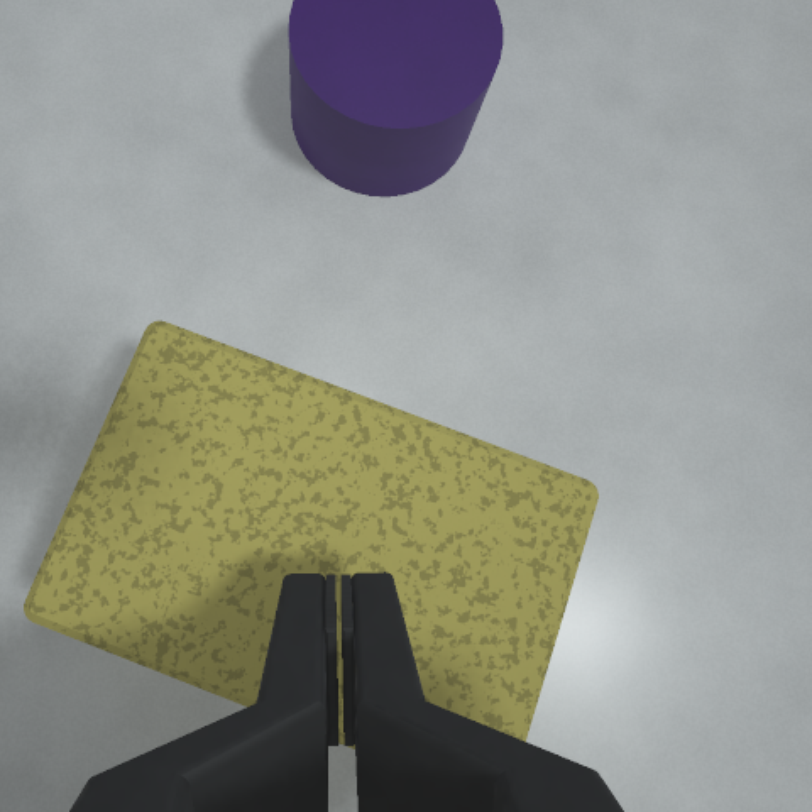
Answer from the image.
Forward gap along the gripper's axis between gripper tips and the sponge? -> 1.0in
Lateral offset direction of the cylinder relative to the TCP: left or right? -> right
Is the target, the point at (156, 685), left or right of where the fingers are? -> left
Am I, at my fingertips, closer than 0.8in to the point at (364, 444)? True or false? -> false
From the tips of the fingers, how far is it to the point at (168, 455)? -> 1.9in
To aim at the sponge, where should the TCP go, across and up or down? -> left: 0.2in, up: 0.6in
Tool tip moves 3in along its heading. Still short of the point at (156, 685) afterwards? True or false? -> false
